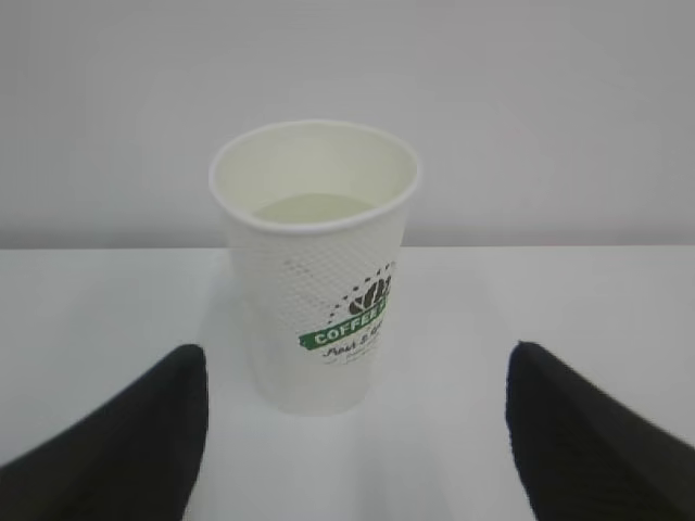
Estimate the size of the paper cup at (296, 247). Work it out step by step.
Actual size ≈ 13.2 cm
Endpoints: (261, 391), (327, 121)
Size in the image = √((327 − 261)² + (391 − 121)²) = 278 px
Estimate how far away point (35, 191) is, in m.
0.362
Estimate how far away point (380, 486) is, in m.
0.226
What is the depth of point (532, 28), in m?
0.311
